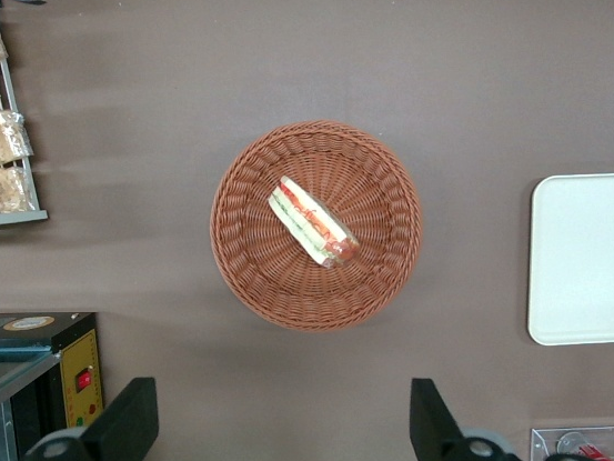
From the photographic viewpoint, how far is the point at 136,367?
0.67 metres

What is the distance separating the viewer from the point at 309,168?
600mm

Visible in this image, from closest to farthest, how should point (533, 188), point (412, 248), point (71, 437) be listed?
point (71, 437)
point (412, 248)
point (533, 188)

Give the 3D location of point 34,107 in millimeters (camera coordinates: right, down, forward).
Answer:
(-371, -168, 602)

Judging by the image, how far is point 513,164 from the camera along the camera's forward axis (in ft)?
1.99

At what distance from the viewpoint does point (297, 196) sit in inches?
22.29

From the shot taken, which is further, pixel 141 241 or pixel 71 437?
pixel 141 241

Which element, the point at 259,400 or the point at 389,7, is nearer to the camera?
the point at 389,7

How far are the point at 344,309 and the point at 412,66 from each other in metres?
0.35

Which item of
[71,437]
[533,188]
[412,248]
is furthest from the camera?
[533,188]

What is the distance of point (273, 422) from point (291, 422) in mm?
27

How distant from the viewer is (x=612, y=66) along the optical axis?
23.23 inches

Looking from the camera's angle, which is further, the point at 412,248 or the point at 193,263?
the point at 193,263

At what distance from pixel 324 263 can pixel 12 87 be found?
1.583ft

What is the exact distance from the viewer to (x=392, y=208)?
0.59 m

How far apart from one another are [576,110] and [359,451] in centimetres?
59.9

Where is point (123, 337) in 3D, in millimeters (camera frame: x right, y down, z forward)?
(-274, 160, 645)

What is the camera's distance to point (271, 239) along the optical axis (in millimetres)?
613

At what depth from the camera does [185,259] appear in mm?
631

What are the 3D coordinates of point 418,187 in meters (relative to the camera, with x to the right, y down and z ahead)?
(0.159, -0.062, 0.616)

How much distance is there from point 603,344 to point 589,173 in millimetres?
265

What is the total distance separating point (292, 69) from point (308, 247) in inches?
9.63

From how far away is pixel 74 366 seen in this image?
1.909ft
